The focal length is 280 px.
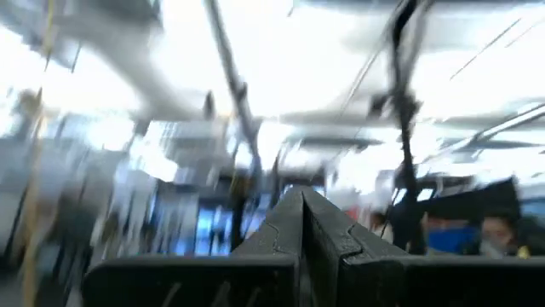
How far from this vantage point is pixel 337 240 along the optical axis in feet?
0.21

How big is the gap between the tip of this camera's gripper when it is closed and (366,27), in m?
2.37

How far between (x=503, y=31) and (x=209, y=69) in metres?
2.41

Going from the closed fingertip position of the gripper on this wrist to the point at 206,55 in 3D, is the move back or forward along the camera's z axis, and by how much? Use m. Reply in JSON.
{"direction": "forward", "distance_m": 2.304}

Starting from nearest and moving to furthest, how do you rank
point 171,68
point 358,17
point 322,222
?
1. point 322,222
2. point 358,17
3. point 171,68

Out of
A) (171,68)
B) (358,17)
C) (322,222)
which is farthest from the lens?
(171,68)

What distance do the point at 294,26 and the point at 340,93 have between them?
911 millimetres

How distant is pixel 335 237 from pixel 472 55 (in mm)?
2904

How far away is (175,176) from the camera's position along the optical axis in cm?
368.7

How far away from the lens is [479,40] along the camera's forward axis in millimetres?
2145

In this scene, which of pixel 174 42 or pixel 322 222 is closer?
pixel 322 222

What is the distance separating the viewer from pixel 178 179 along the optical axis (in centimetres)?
368.7

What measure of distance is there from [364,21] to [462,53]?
2.955ft

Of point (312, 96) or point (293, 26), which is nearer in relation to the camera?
point (293, 26)

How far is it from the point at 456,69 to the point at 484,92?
0.48 m

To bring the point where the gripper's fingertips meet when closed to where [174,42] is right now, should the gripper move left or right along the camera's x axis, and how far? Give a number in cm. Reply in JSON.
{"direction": "left", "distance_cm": 85.0}

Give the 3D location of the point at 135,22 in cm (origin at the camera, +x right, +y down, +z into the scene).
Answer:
(-108.1, -103.3, 212.4)

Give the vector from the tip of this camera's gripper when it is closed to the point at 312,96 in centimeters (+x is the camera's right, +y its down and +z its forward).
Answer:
(38.4, -62.3, 273.2)

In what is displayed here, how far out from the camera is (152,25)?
84.54 inches

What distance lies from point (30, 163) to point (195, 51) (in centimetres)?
201.4

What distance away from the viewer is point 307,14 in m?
2.05

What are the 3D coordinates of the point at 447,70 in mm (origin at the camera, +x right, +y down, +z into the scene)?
(1524, -750, 2407)

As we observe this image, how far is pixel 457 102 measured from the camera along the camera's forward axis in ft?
8.96

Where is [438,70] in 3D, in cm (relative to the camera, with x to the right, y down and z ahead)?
(144.2, -75.0, 240.9)

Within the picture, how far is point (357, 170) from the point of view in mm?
3888

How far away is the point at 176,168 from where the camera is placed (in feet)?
12.17

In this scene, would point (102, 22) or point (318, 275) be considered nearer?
point (318, 275)
